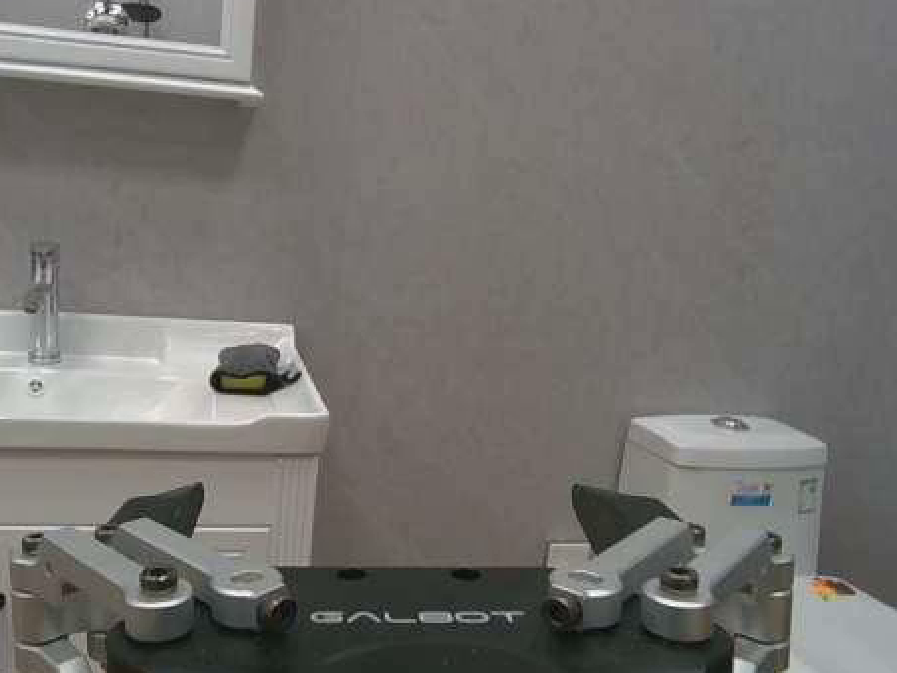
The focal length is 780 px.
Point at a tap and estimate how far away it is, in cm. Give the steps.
Pixel: (46, 255)
Edges: (39, 241), (42, 364)
Apparent span = √((42 − 39)² + (364 − 241)²) = 123 px
Physical span ≈ 19.3 cm
Distance = focal length × physical span / apparent span = 780 × 19.3 / 123 = 122.4 cm
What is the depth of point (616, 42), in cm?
137.4
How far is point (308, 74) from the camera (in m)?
1.285
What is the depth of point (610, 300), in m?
1.458
